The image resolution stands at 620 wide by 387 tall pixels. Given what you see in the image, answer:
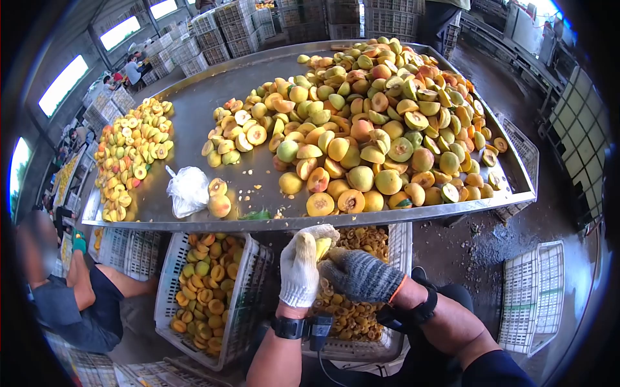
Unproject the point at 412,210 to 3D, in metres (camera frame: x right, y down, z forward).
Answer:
(0.212, 0.033, 0.393)

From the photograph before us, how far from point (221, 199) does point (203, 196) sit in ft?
0.218

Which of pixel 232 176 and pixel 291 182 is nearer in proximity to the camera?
pixel 291 182

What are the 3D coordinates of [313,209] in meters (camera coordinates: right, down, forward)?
(-0.004, 0.031, 0.458)

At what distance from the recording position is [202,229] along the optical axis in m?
0.428

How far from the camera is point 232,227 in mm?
423

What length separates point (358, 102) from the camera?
52.8 centimetres

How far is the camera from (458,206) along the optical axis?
0.384 meters

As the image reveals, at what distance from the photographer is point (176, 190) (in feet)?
1.516

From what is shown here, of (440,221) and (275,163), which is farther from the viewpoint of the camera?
(440,221)

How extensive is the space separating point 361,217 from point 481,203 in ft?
1.104

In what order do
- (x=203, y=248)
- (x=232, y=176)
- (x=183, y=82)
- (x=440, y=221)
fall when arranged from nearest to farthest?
(x=232, y=176), (x=203, y=248), (x=440, y=221), (x=183, y=82)

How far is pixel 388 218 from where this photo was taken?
395 millimetres

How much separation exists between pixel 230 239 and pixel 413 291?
675 mm

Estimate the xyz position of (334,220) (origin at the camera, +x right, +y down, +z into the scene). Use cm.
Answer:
(4.0, 5.0, 40.8)

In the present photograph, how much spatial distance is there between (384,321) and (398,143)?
0.401 meters

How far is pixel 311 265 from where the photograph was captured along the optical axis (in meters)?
0.267

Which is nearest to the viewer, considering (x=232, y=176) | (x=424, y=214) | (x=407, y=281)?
(x=407, y=281)

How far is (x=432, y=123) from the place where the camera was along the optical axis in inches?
17.98

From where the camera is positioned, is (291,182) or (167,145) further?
(167,145)

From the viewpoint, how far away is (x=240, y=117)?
59.5cm

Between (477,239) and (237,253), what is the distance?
112.5cm

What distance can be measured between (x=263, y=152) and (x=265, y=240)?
1.233 feet
